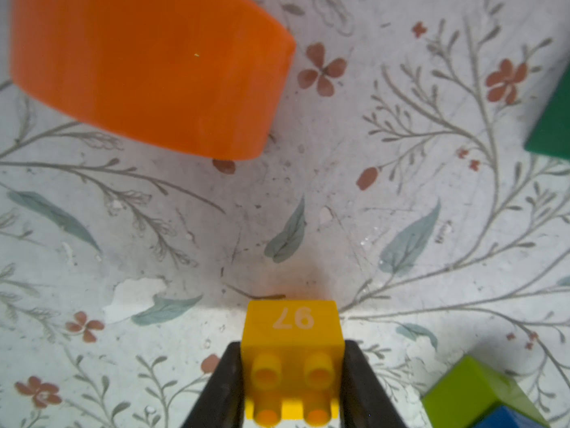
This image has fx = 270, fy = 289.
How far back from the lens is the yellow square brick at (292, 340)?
8.2 centimetres

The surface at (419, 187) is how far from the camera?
8.8 centimetres

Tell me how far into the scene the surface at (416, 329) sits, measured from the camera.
10.8 centimetres

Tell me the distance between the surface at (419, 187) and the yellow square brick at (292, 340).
6.1 centimetres

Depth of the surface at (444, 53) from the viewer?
7.4 centimetres

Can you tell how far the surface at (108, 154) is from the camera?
9.2 centimetres

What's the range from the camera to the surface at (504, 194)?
8.7 centimetres

